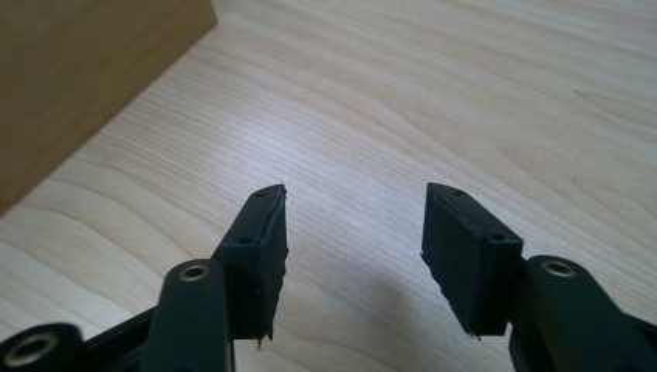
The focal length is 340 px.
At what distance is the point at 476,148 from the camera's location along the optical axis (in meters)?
0.156

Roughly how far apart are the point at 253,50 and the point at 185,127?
0.062 metres

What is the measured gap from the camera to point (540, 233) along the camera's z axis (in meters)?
0.135

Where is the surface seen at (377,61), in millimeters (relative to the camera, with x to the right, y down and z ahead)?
(27, -68, 185)

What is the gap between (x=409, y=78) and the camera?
178 mm

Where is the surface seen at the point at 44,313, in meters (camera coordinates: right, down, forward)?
(-0.103, 0.047, 0.122)

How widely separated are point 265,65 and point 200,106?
4.2 cm

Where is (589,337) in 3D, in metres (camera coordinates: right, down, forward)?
(0.039, 0.023, 0.050)

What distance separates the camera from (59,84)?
5.51 inches

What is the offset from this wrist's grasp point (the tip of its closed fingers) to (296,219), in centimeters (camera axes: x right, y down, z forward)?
(-2.2, 0.7, 2.7)

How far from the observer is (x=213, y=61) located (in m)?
0.187

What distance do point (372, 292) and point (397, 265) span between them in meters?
0.014

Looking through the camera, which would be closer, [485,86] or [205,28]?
[485,86]

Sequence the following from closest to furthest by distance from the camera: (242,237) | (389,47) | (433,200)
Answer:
(242,237) < (433,200) < (389,47)

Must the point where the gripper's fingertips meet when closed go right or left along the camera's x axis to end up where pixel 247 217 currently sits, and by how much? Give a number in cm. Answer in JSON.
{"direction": "left", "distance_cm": 2.8}

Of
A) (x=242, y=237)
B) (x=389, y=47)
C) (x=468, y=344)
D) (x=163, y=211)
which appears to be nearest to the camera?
(x=242, y=237)

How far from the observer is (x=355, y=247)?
13.3cm

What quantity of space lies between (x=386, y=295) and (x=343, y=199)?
0.043m

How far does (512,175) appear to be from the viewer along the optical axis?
0.486 feet

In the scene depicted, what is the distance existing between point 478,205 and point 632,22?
209mm

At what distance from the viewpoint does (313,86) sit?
0.578 ft

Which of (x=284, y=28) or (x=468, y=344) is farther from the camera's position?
(x=284, y=28)

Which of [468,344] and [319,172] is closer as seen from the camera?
[468,344]

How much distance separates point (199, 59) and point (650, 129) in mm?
231

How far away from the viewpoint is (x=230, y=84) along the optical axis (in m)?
0.178

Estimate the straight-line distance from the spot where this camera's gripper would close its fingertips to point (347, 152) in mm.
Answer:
48

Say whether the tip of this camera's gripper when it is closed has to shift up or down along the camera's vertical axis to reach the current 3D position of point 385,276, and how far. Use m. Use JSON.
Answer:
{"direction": "down", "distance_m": 0.028}
